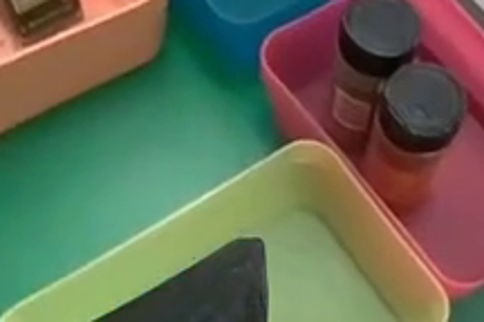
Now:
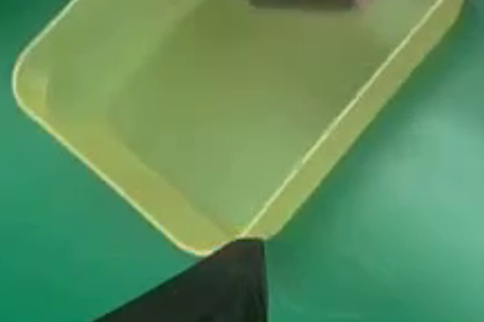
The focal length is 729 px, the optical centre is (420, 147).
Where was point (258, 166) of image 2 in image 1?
out of view
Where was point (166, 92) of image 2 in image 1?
out of view
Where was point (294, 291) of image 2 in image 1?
out of view
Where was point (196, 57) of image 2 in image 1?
out of view
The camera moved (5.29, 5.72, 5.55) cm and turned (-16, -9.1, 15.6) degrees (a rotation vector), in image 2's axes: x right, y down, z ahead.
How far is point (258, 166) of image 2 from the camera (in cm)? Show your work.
Same point in image 1: out of view, so can't triangulate
Estimated depth ≈ 35.8 cm
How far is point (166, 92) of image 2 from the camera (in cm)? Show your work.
Same point in image 1: out of view, so can't triangulate
Estimated depth ≈ 36.8 cm
